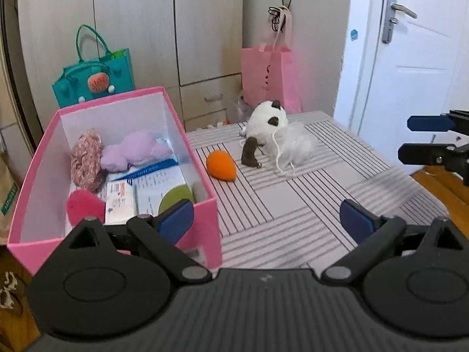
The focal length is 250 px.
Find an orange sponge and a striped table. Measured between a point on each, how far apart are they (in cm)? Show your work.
Orange sponge: pixel (221, 165), depth: about 35.1 cm
Striped table: pixel (295, 205), depth: about 33.3 cm
Gap across the image: about 11.8 cm
Depth gap = 35.1 - 33.3 = 1.8 cm
Total distance = sqrt(gap across the image^2 + depth gap^2) = sqrt(11.8^2 + 1.8^2) = 11.9 cm
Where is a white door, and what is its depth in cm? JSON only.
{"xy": [417, 40], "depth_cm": 78.7}
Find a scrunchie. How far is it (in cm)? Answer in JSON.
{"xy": [87, 155], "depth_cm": 28.9}
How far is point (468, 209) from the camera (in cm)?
110.4
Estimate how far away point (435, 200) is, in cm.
33.8
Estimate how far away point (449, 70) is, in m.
1.020
